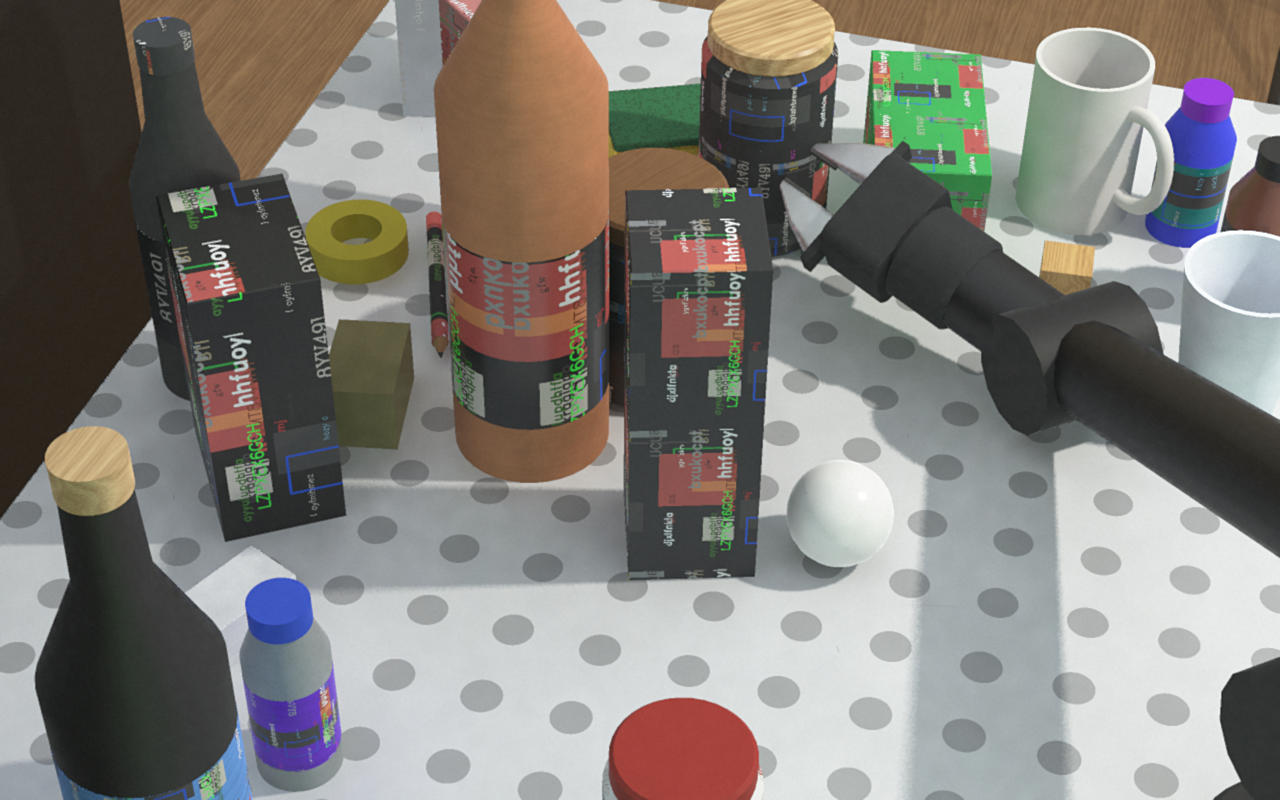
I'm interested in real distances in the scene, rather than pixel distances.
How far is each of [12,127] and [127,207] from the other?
216 millimetres

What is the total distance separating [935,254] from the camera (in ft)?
4.121

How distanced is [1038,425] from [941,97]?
267 millimetres

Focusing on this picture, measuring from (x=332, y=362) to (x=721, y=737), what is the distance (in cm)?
41.3

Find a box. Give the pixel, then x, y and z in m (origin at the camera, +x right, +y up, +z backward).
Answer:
(694, 380), at (0.027, 0.010, -1.094)

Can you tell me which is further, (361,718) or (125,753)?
(361,718)

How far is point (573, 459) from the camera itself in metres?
1.240

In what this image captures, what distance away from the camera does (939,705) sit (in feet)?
3.679

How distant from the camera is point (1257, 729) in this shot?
948mm

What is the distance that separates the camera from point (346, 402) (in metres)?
1.241

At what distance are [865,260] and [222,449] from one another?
0.378 metres

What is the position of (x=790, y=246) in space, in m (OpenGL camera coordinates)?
(0.094, 0.096, -1.389)

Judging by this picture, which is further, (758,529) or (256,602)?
(758,529)

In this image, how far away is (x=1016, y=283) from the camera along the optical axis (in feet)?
4.085

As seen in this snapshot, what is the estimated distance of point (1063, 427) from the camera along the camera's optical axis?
1280 millimetres

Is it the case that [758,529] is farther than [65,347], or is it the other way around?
[65,347]

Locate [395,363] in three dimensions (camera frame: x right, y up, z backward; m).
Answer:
(-0.138, 0.021, -1.254)

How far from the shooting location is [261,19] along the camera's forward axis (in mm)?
3184

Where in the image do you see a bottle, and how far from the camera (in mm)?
(1196, 165), 1368 mm
